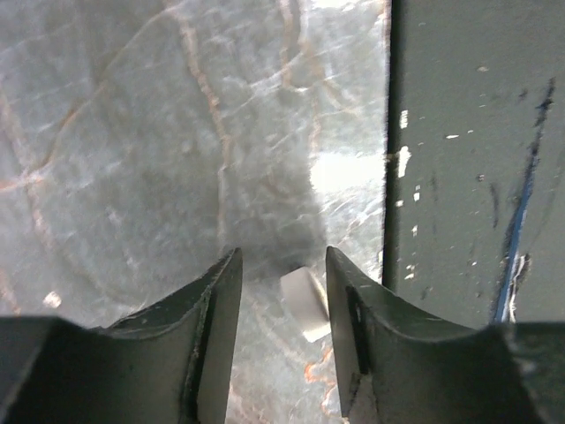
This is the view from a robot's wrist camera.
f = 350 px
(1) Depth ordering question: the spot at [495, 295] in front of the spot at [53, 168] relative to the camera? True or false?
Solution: false
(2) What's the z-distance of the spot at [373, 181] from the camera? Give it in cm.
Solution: The spot at [373, 181] sits about 15 cm away.
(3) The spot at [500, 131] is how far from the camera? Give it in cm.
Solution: I'd estimate 14 cm.
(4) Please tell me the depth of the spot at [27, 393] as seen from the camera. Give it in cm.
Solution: It's 3 cm away.
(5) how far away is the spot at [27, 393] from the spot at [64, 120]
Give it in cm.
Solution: 12 cm
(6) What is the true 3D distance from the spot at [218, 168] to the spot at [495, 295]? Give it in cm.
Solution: I get 16 cm.
